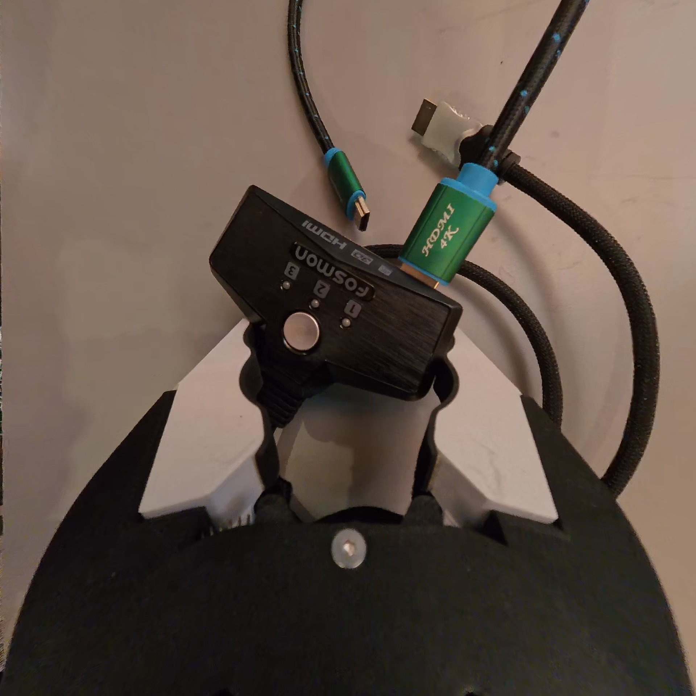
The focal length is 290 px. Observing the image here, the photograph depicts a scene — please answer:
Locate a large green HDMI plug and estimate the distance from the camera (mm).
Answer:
[448,233], 90 mm

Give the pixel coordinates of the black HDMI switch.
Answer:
(339,271)

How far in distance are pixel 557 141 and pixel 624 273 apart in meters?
0.083

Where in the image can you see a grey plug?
[440, 128]

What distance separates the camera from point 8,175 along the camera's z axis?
179 mm

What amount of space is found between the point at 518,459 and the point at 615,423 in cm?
11.7

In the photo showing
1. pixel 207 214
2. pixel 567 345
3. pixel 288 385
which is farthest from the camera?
pixel 207 214

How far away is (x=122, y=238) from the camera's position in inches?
6.75

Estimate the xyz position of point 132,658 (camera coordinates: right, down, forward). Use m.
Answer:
(-0.028, 0.041, 0.038)

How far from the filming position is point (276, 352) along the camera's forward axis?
113 mm

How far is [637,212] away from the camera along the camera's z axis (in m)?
0.145

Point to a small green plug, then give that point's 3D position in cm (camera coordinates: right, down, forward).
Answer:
[344, 177], at (-0.2, -8.4, 14.3)

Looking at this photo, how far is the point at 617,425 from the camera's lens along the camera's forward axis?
0.143m

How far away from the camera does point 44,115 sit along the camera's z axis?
17.8cm

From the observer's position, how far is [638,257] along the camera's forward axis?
0.144 m

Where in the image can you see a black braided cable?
(527, 86)

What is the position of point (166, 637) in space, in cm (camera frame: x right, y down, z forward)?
(-2.5, 4.0, 4.0)

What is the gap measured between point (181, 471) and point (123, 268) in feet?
0.523

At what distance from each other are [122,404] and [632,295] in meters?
0.255

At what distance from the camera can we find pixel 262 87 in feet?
0.543

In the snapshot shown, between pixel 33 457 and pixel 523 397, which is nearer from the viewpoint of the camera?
pixel 523 397

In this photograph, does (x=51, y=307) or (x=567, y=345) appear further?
(x=51, y=307)
